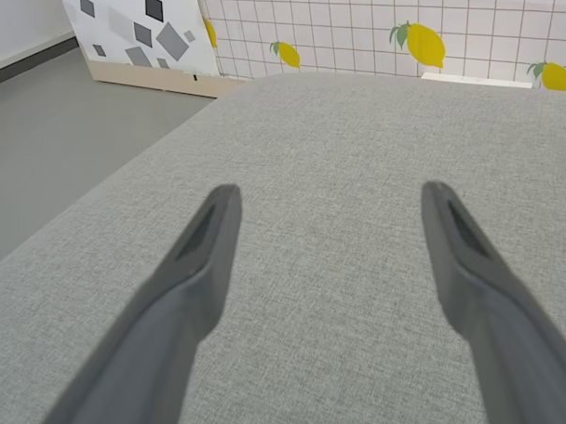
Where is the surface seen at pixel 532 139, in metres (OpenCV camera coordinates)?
(0.186, -0.054, 0.328)

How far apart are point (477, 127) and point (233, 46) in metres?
0.95

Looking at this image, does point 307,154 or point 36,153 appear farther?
point 36,153

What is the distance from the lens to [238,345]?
0.24 metres

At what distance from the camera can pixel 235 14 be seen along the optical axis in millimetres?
1110

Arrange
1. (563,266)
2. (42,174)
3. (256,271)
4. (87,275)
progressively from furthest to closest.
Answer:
(42,174), (87,275), (256,271), (563,266)

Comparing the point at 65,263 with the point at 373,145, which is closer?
the point at 65,263

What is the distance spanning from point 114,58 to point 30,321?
4.375 feet

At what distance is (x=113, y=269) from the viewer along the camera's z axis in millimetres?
311

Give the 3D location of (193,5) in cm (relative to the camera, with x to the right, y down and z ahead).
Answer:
(-23.7, -53.9, 115.4)

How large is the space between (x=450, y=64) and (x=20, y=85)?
5.055ft

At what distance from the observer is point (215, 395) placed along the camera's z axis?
227mm

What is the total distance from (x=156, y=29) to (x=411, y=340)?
1271mm

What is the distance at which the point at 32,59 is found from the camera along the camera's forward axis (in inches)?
69.98

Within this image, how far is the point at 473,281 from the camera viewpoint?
9.4 cm

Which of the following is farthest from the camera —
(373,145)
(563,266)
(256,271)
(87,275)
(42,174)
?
(42,174)

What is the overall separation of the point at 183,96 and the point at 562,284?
130.3 centimetres

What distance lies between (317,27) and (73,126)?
0.77 m

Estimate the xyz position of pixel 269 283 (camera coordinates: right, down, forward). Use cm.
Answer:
(-0.8, 4.0, 27.1)

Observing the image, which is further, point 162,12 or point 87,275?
point 162,12

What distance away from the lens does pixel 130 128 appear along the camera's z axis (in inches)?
49.84

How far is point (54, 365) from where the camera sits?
0.26 metres

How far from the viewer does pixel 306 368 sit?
226 mm
